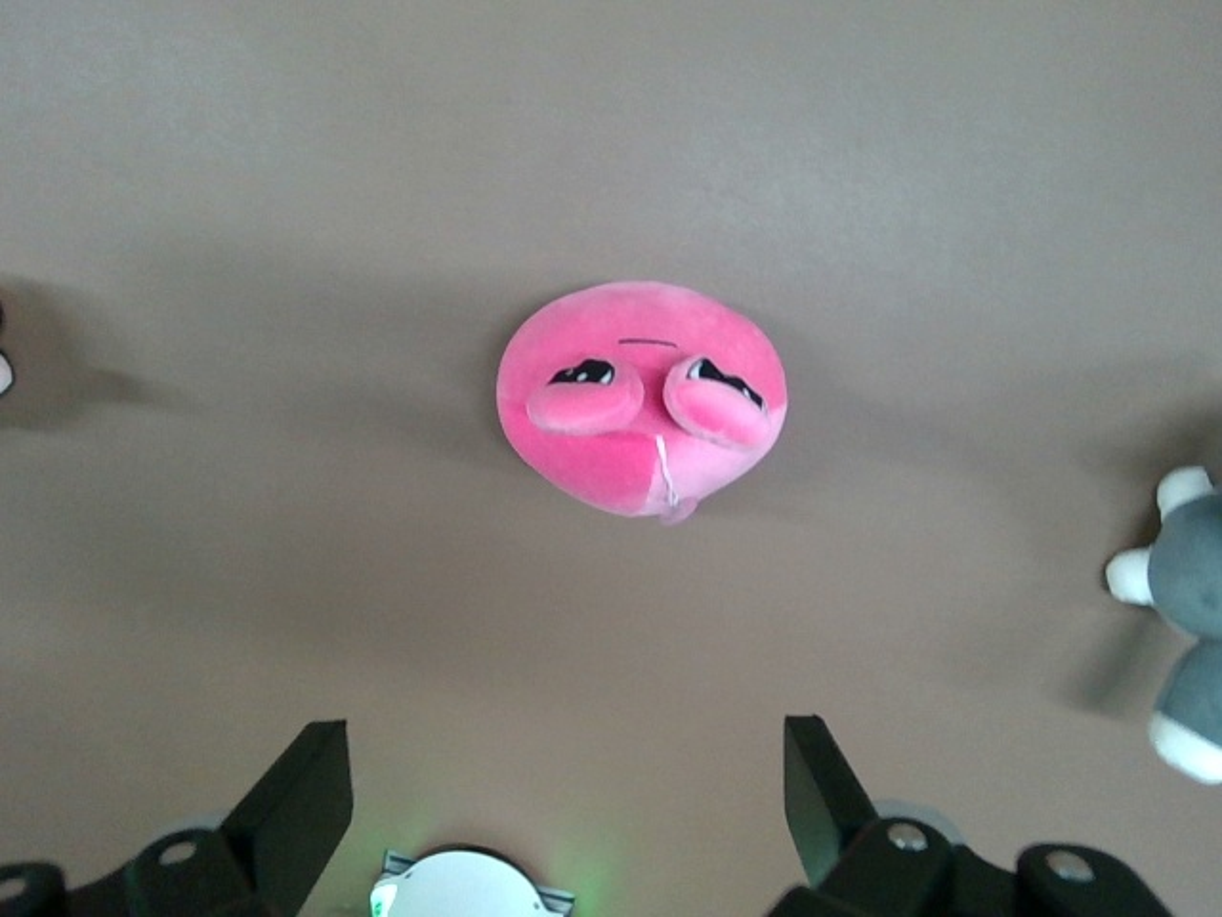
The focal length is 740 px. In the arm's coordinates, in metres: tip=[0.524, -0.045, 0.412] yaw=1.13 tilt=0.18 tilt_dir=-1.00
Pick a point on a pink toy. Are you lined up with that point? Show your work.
Pink toy: pixel (638, 390)
Spot straight below the gripper: (635, 443)
Offset right in the image: about 0.003 m
Offset up in the image: about 0.035 m
Image right, in the arm's axes = (cos(yaw), sin(yaw)) = (cos(1.13), sin(1.13)) = (0.427, 0.904)
Image up, in the arm's axes = (-sin(yaw), cos(yaw)) = (-0.904, 0.427)
Move = offset right * image right + offset up * image up = 0.003 * (0.427, 0.904) + 0.035 * (-0.904, 0.427) = (-0.030, 0.018) m
Target = tip + move = (0.524, -0.045) + (-0.030, 0.018) = (0.494, -0.027) m
Length of the move = sqrt((-0.030)^2 + 0.018^2) = 0.035 m
Lined up (within 0.02 m)? 0.035 >= 0.02, so no
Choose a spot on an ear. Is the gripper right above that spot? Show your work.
Ear: pixel (592, 396)
Spot straight below the gripper: (635, 443)
Offset right in the image: about -0.019 m
Offset up in the image: about 0.035 m
Image right, in the arm's axes = (cos(yaw), sin(yaw)) = (cos(1.13), sin(1.13)) = (0.427, 0.904)
Image up, in the arm's axes = (-sin(yaw), cos(yaw)) = (-0.904, 0.427)
Move = offset right * image right + offset up * image up = -0.019 * (0.427, 0.904) + 0.035 * (-0.904, 0.427) = (-0.040, -0.002) m
Target = tip + move = (0.524, -0.045) + (-0.040, -0.002) = (0.484, -0.047) m
Length of the move = sqrt((-0.040)^2 + (-0.002)^2) = 0.040 m
Lined up (within 0.02 m)? 0.040 >= 0.02, so no
